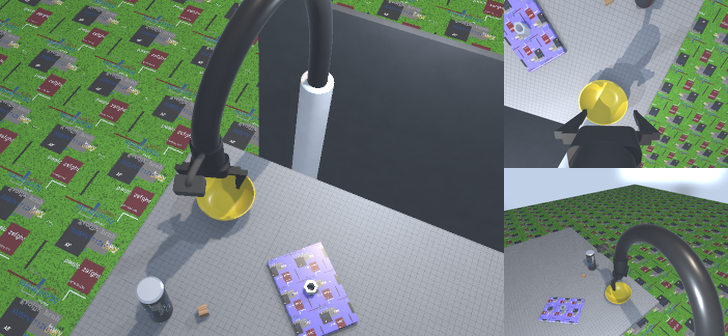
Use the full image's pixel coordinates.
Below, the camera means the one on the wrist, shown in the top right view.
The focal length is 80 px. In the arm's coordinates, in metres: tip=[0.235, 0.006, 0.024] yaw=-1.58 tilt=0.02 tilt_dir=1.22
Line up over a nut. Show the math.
Nut: pixel (519, 28)
Spot straight below the gripper: (612, 97)
Gap right in the picture ≈ -0.239 m
Gap up in the picture ≈ 0.187 m
Picture right, in the arm's axes = (cos(yaw), sin(yaw)) = (cos(-1.58), sin(-1.58)) = (-0.009, -1.000)
Picture up, in the arm's axes = (-sin(yaw), cos(yaw)) = (1.000, -0.009)
Move = gap right * picture right + gap up * picture up = -0.239 * (-0.009, -1.000) + 0.187 * (1.000, -0.009) = (0.189, 0.237) m
Target = tip + move = (0.235, 0.006) + (0.189, 0.237) = (0.424, 0.243) m
Length of the move = sqrt(0.189^2 + 0.237^2) = 0.303 m
Lined up already (within 0.02 m)? 0.303 >= 0.02, so no
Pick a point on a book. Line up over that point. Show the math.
Book: pixel (539, 37)
Spot straight below the gripper: (612, 97)
Gap right in the picture ≈ -0.197 m
Gap up in the picture ≈ 0.170 m
Picture right, in the arm's axes = (cos(yaw), sin(yaw)) = (cos(-1.58), sin(-1.58)) = (-0.009, -1.000)
Picture up, in the arm's axes = (-sin(yaw), cos(yaw)) = (1.000, -0.009)
Move = gap right * picture right + gap up * picture up = -0.197 * (-0.009, -1.000) + 0.170 * (1.000, -0.009) = (0.172, 0.195) m
Target = tip + move = (0.235, 0.006) + (0.172, 0.195) = (0.407, 0.201) m
Length of the move = sqrt(0.172^2 + 0.195^2) = 0.260 m
Lined up already (within 0.02 m)? 0.260 >= 0.02, so no
